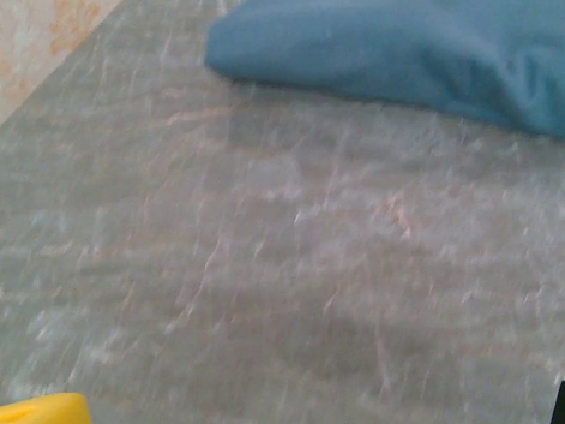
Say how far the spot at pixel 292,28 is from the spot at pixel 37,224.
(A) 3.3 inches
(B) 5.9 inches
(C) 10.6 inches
(B)

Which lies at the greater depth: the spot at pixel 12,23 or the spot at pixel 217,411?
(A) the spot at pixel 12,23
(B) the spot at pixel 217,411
(A)

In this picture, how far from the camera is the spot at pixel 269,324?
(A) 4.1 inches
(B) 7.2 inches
(B)

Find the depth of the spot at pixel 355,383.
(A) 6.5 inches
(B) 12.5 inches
(A)

